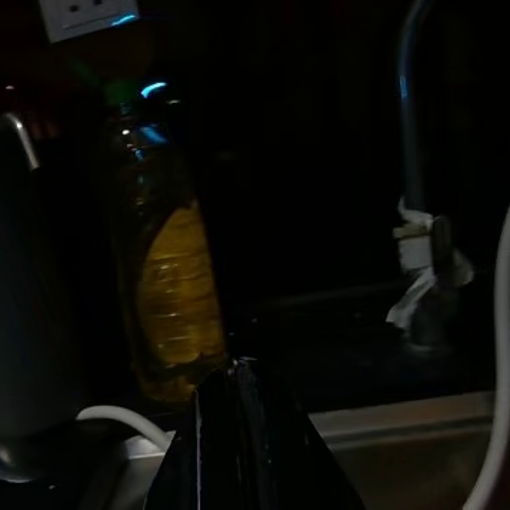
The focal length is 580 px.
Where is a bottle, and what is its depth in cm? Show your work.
Pixel: (167, 290)
Edges: (114, 248), (204, 232)
Size in pixels = √((204 − 114)² + (248 − 232)²) = 91 px
True size ≈ 7.6 cm
Distance = focal length × true size ÷ size in pixels = 580 × 7.6 ÷ 91 = 48.4 cm
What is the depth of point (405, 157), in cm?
42.5
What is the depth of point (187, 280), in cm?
46.9
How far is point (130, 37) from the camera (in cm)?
48.0
